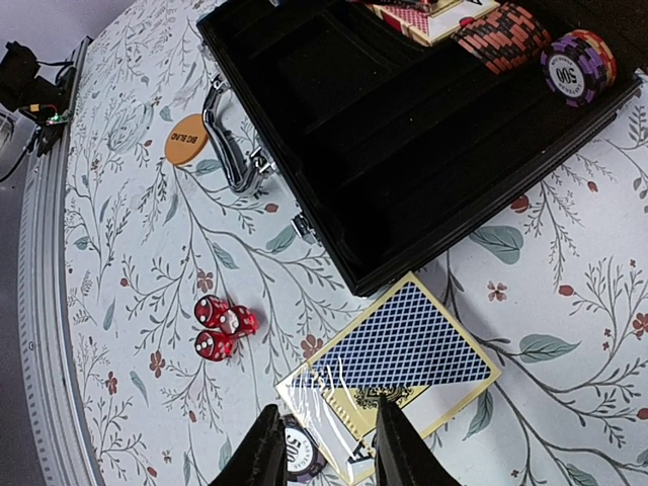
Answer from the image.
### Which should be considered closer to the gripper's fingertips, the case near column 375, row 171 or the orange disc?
The case

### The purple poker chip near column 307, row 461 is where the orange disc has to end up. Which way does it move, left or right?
Right

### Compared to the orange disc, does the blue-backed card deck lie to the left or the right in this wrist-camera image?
Right

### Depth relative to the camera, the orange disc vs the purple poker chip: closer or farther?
Farther

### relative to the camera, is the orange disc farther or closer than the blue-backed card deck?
Farther

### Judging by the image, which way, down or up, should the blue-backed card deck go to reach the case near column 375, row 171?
Up

